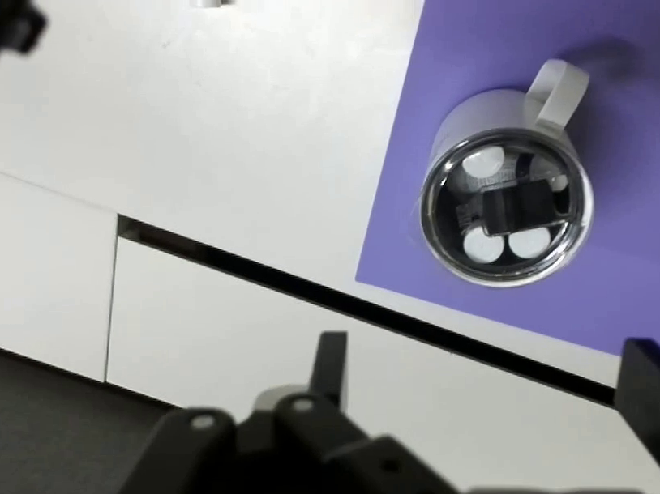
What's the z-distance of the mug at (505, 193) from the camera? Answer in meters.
The mug at (505, 193) sits about 0.300 meters away.

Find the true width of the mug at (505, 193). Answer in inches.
Maybe 3.0 inches.

